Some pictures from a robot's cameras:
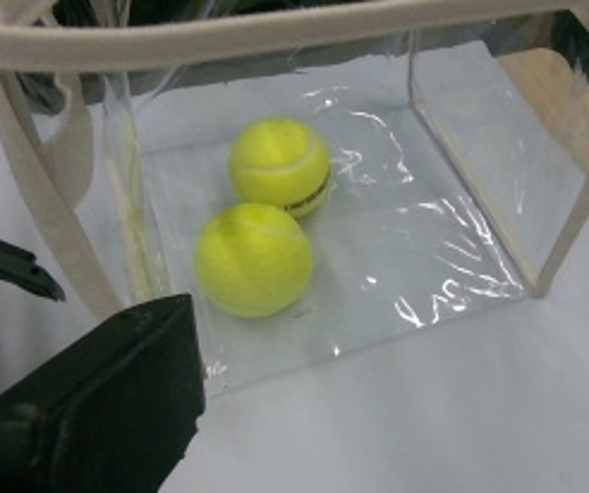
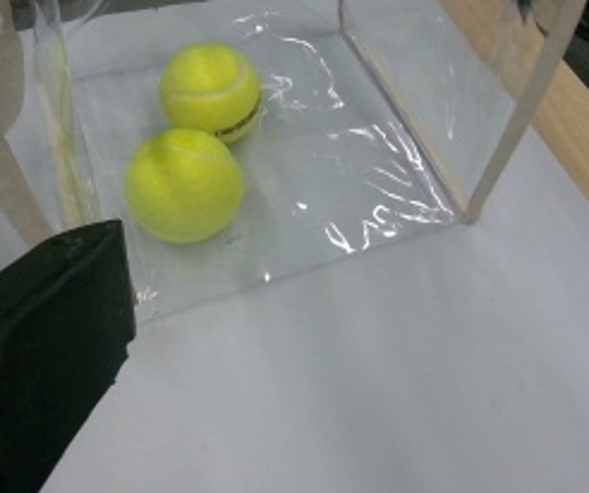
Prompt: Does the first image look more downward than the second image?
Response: no

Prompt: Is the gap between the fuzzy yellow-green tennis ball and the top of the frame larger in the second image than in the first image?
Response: no

